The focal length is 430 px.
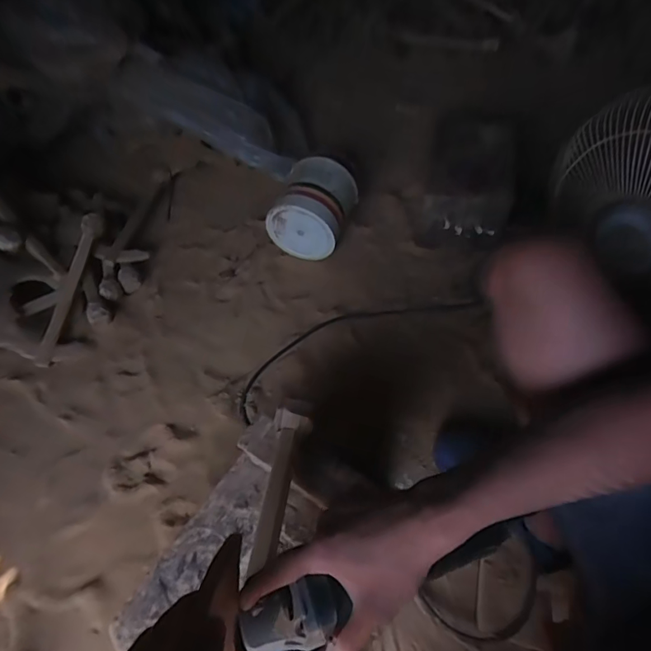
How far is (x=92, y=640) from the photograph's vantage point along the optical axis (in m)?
0.627

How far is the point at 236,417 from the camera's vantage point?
2.723 feet

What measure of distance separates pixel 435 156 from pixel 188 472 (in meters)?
0.891

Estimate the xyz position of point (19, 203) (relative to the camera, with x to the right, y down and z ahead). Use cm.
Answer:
(-71.0, -28.3, 98.9)

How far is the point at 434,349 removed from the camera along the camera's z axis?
2.972 feet

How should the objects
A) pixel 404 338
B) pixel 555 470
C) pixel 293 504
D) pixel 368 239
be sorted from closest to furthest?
pixel 555 470 → pixel 293 504 → pixel 404 338 → pixel 368 239

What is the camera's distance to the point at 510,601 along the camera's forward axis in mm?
603

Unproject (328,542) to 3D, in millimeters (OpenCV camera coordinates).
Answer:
(2, 174, 342)

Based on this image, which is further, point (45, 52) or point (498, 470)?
point (45, 52)

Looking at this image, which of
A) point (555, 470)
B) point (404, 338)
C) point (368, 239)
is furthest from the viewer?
point (368, 239)

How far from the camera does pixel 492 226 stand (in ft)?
3.243

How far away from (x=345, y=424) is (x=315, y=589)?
0.460 m

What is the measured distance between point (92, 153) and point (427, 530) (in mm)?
1385

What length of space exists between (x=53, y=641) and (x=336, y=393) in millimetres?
577

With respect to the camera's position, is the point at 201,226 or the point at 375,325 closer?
the point at 375,325

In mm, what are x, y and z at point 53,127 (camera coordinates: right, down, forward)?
(-755, -551, 1186)

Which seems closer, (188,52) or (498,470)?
(498,470)

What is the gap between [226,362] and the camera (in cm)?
93.5

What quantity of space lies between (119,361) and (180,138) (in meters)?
0.647

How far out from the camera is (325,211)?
966 mm

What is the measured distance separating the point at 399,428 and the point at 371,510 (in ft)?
1.477

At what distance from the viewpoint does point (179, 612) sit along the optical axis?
321mm

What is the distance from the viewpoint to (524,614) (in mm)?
596
